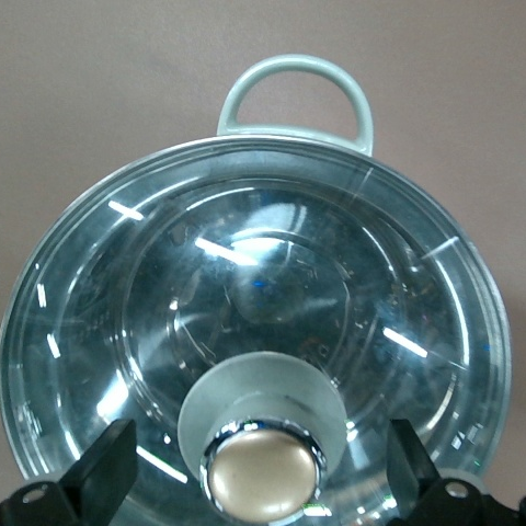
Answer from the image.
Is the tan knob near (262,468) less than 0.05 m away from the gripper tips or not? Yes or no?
yes
